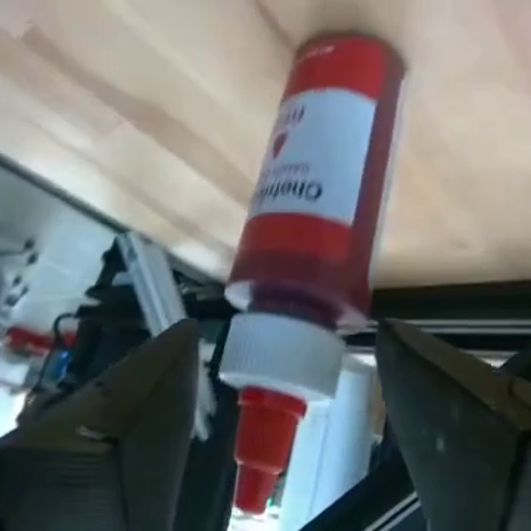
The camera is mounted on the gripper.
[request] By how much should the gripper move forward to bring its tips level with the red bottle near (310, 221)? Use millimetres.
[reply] 7 mm
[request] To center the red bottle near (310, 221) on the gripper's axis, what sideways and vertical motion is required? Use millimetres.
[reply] 2 mm to the right, then 27 mm up
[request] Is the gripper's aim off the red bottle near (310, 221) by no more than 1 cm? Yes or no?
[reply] no
